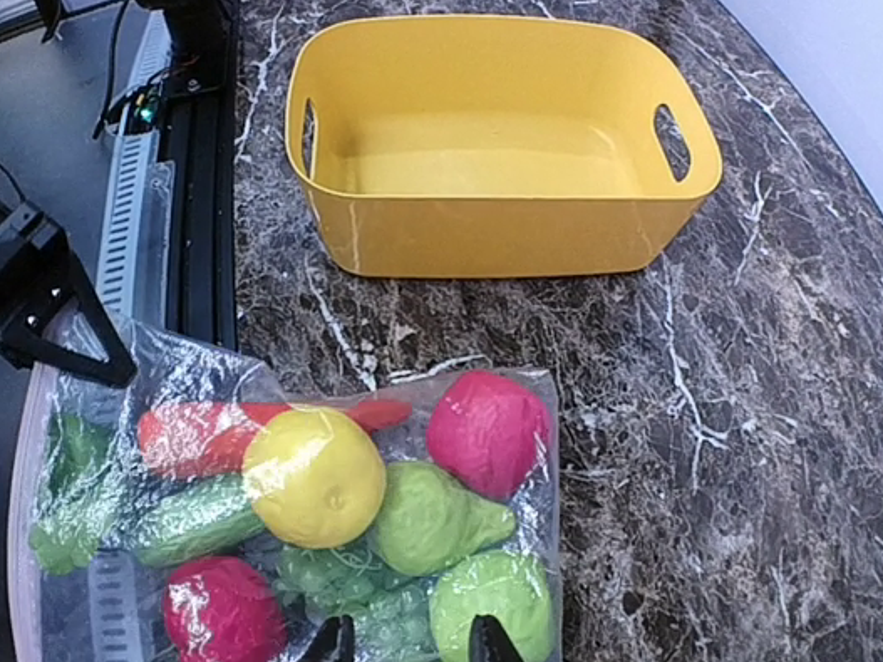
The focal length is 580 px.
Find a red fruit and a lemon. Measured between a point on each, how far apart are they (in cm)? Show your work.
Red fruit: pixel (222, 612), depth ≈ 27.0 cm
Lemon: pixel (312, 466), depth ≈ 28.1 cm
Offset in the image plane ≈ 9.4 cm
Depth offset = 28.1 − 27.0 = 1.1 cm
Total distance = √(offset in the image plane² + depth offset²) = √(9.4² + 1.1²) = 9.5 cm
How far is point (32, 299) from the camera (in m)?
0.268
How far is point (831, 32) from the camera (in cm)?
52.3
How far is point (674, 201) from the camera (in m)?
0.344
